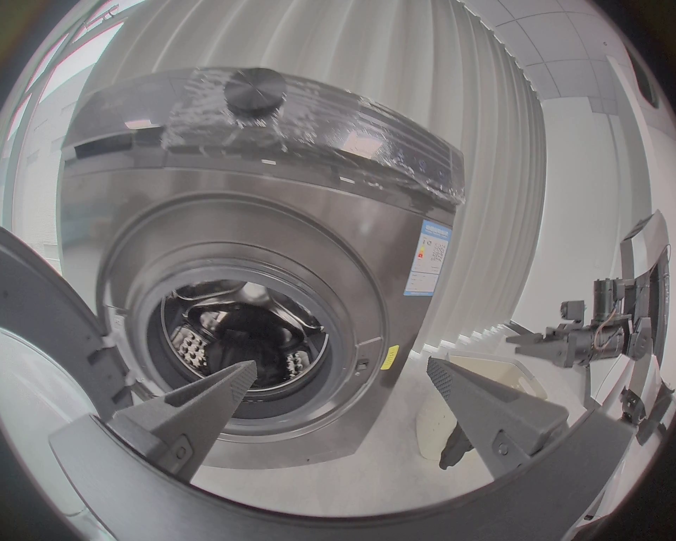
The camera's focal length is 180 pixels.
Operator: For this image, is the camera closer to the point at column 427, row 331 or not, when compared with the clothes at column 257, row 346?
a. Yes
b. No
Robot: b. No
